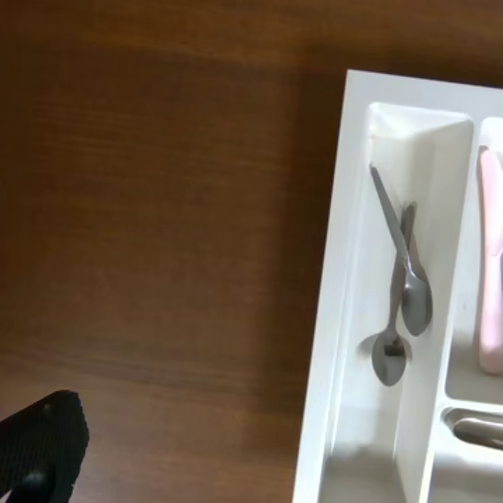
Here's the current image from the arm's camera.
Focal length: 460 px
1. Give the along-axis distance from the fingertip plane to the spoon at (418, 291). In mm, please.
approx. 228mm
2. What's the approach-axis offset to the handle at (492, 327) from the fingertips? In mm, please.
approx. 225mm
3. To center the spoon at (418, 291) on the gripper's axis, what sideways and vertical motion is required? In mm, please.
88mm right; 107mm down
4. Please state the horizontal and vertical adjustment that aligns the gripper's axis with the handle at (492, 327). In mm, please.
150mm right; 139mm down
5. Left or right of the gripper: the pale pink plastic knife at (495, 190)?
right
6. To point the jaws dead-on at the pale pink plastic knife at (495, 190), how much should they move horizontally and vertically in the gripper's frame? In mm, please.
150mm right; 39mm down
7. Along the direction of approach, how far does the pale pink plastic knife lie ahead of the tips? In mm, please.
approx. 267mm
